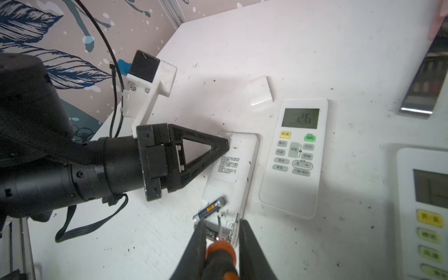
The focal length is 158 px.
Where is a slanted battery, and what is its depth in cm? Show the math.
Location: (210, 209)
Edge pixels: (193, 221), (225, 199)
Size in the image = sqrt((225 - 193)**2 + (221 - 199)**2) = 39 px
True size ~ 4.7 cm
Distance = focal length * true size / size in the image = 158 * 4.7 / 39 = 19.0 cm
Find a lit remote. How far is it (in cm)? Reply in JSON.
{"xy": [294, 157], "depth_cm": 17.0}
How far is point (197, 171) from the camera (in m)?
0.181
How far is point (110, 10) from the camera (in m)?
0.471
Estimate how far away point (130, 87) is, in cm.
17.8
